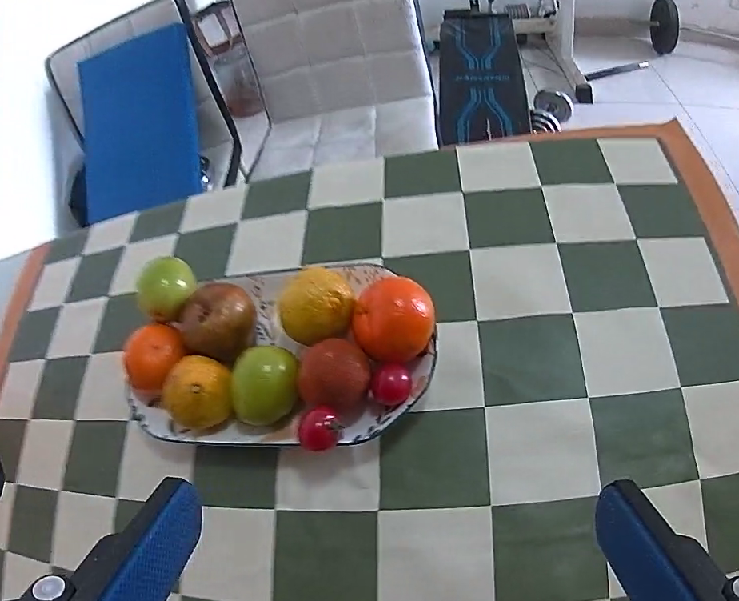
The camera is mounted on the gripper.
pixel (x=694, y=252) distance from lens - 39.0 cm
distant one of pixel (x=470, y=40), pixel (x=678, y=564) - pixel (x=470, y=40)
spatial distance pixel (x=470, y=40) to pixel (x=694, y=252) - 157.3 cm
